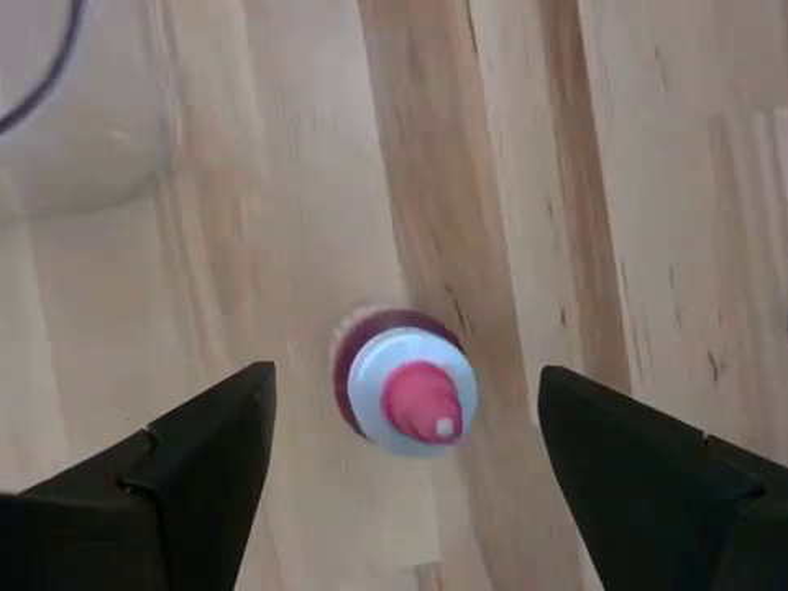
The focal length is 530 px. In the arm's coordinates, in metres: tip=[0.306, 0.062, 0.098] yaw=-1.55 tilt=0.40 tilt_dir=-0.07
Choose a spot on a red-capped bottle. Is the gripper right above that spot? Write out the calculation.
Red-capped bottle: at (401, 381)
Spot straight below the gripper: (419, 392)
Offset right in the image ≈ -0.004 m
Offset up in the image ≈ 0.002 m
Image right, in the arm's axes = (cos(yaw), sin(yaw)) = (cos(-1.55), sin(-1.55)) = (0.021, -1.000)
Image up, in the arm's axes = (-sin(yaw), cos(yaw)) = (1.000, 0.021)
Move = offset right × image right + offset up × image up = -0.004 × (0.021, -1.000) + 0.002 × (1.000, 0.021) = (0.002, 0.004) m
Target = tip + move = (0.306, 0.062) + (0.002, 0.004) = (0.308, 0.066) m
Length of the move = √(0.002² + 0.004²) = 0.004 m
Lined up (within 0.02 m)? 0.004 < 0.02, so yes
